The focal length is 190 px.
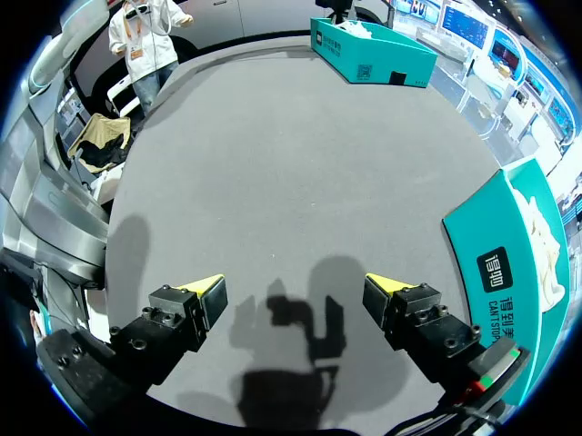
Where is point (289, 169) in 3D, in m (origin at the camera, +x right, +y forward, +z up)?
(-0.008, 0.294, 0.062)

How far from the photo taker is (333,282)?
218 millimetres

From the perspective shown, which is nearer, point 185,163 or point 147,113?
point 185,163

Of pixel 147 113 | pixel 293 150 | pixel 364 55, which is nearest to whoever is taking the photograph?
pixel 293 150

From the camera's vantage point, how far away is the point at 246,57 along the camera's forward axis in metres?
0.55

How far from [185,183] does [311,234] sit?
0.23 meters

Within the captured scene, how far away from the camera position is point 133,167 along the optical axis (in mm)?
328

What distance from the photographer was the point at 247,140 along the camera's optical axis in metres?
0.33

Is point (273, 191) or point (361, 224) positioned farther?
point (273, 191)

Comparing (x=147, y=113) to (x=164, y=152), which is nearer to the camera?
(x=164, y=152)

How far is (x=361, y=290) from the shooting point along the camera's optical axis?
8.29 inches

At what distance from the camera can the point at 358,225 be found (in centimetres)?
24.8

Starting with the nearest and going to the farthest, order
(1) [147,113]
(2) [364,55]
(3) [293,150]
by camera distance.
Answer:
(3) [293,150], (2) [364,55], (1) [147,113]

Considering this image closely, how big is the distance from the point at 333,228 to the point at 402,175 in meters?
0.15

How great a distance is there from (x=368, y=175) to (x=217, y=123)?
31.7 cm

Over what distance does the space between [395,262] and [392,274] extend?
0.058 feet

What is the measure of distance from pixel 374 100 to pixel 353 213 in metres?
0.31

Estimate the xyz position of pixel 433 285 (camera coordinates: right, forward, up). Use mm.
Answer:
(191, 201, -106)

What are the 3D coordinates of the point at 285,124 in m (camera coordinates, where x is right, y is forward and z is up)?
(-0.019, 0.342, 0.160)

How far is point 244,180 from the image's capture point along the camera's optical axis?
0.29m

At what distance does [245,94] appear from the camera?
16.09 inches

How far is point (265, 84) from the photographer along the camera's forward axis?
16.67 inches

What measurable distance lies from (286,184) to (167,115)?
42.9 centimetres
